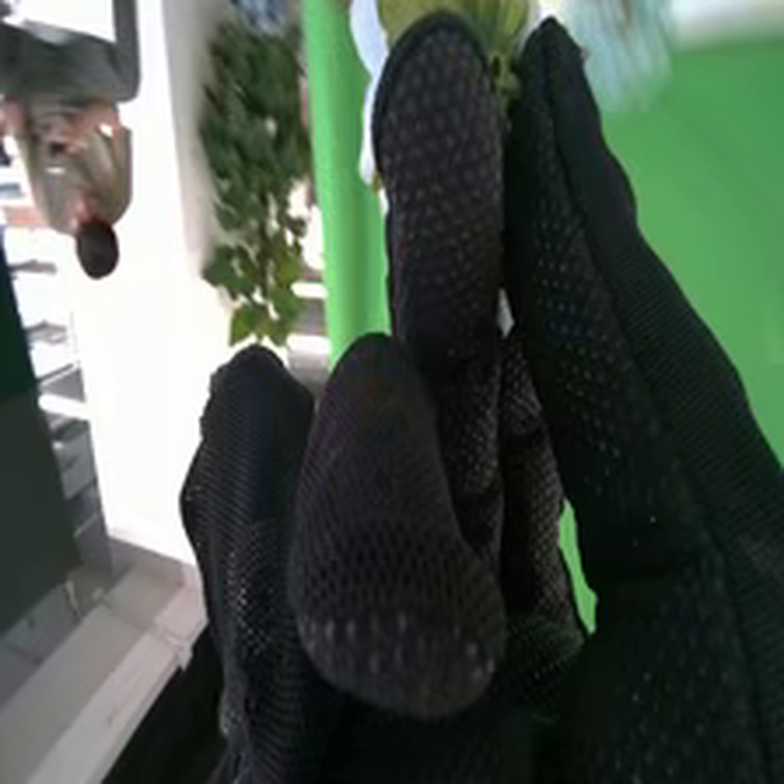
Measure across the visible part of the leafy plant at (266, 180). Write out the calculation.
Actual span ~ 58.1 cm
Edge pixels: (216, 182), (300, 180)
Span in the image = sqrt((300 - 216)**2 + (182 - 180)**2) = 84 px
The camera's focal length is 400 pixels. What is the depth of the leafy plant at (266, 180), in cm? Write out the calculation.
Depth = focal length * actual span / span in the image = 400 * 58.1 / 84 = 276.7 cm
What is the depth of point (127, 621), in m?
2.921
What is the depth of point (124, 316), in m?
2.849
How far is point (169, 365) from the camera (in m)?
2.842
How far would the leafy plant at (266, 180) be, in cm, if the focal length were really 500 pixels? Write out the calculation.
Depth = focal length * actual span / span in the image = 500 * 58.1 / 84 = 345.8 cm
